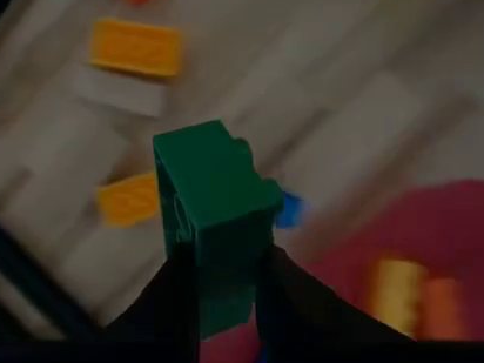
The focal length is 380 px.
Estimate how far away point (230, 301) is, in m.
0.11
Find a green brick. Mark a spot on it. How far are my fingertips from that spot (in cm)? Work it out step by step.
Where the fingertips would meet: at (229, 265), depth ≈ 11.0 cm
Green brick: at (215, 221), depth ≈ 8.5 cm
Forward = object depth - fingertip depth = 8.5 - 11.0 = -2.5 cm
Right of the fingertips ≈ -0.5 cm
Down from the fingertips ≈ -1.4 cm
Distance = √(forward² + right² + down²) = √((-2.5)² + (-0.5)² + (-1.4)²) = 2.9 cm
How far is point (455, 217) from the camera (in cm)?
27.7
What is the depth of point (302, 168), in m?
0.29
